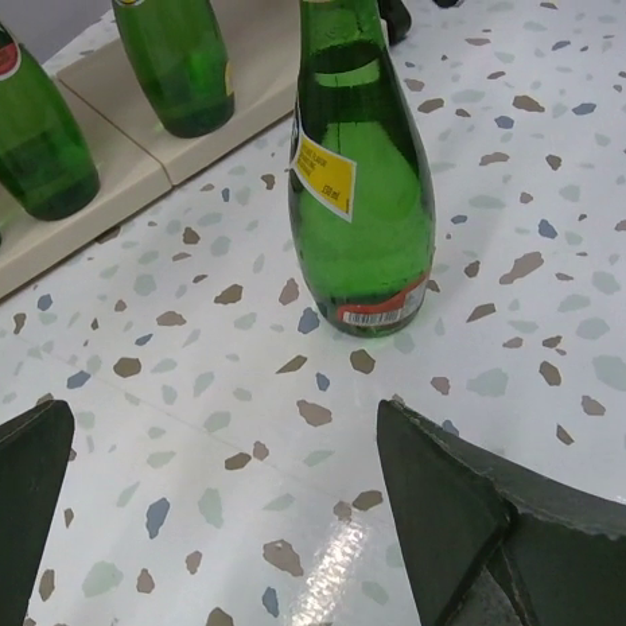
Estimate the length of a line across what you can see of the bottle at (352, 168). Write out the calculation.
Actual size ≈ 5.7 cm
Opposite edges: (292, 168), (427, 168)
Size in pixels = 427 - 292 = 135 px
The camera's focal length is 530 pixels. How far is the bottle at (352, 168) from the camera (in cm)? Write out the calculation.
Depth = focal length · actual size / size in pixels = 530 · 5.7 / 135 = 22.4 cm
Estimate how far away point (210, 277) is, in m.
0.350
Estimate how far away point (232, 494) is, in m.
0.257
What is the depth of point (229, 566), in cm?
23.7
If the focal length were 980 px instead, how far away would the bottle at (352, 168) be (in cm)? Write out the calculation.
Depth = focal length · actual size / size in pixels = 980 · 5.7 / 135 = 41.4 cm
